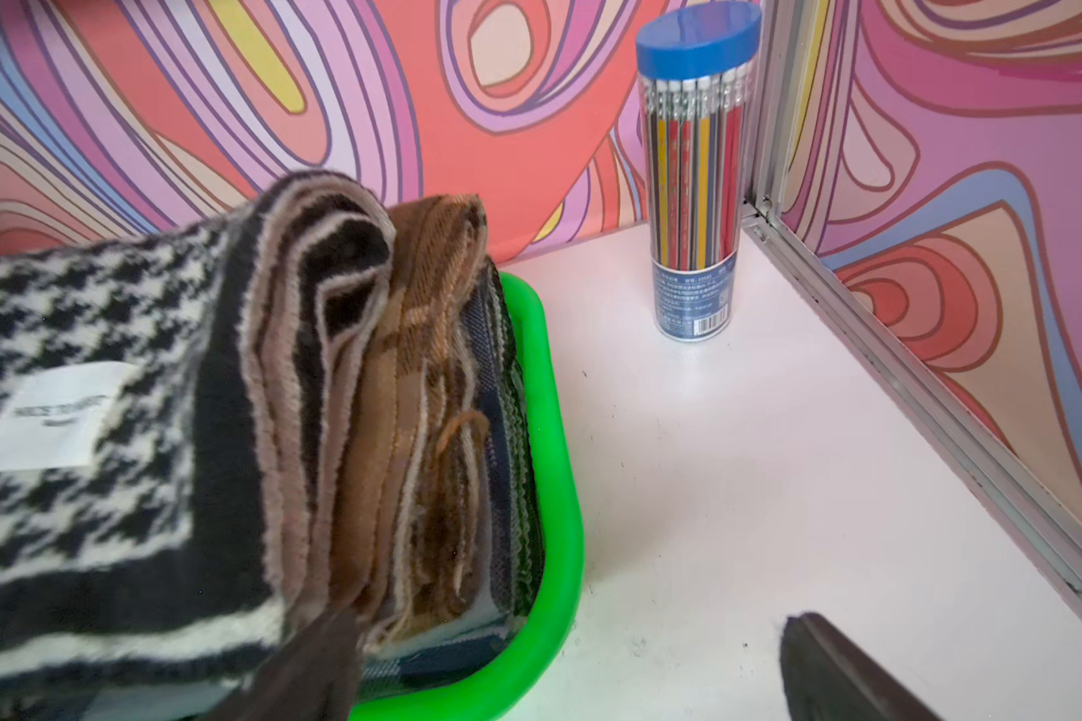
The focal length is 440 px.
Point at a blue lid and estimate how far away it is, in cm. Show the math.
Position in the image: (697, 41)
Edges: (637, 53), (760, 28)
Size in the image = √((760 − 637)² + (53 − 28)²) = 126 px
True size ≈ 6.5 cm
Depth = focal length × true size / size in the image = 440 × 6.5 / 126 = 22.7 cm
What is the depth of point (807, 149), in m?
0.458
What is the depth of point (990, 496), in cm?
29.1
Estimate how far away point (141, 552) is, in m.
0.126
